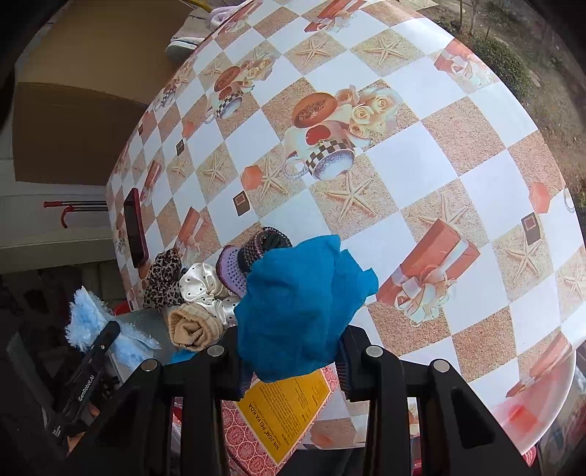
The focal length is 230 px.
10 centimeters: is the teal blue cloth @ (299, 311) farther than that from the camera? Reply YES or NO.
NO
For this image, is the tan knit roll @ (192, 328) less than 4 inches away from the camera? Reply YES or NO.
NO
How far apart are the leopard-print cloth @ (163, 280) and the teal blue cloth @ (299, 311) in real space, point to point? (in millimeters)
288 millimeters
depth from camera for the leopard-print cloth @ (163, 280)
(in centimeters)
29.1 centimeters
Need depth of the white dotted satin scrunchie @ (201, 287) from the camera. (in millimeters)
224 millimeters
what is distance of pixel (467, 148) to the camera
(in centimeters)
14.3 centimeters
